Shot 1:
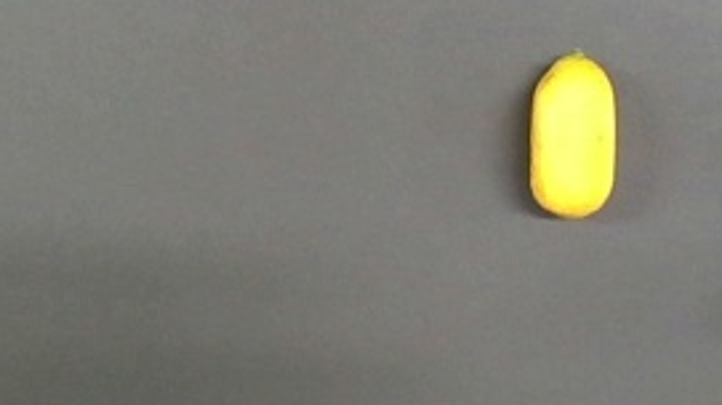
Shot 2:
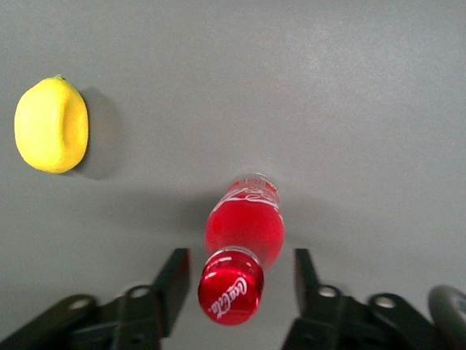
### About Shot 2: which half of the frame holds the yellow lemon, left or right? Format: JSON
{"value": "left"}

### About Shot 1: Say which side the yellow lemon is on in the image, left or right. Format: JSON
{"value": "right"}

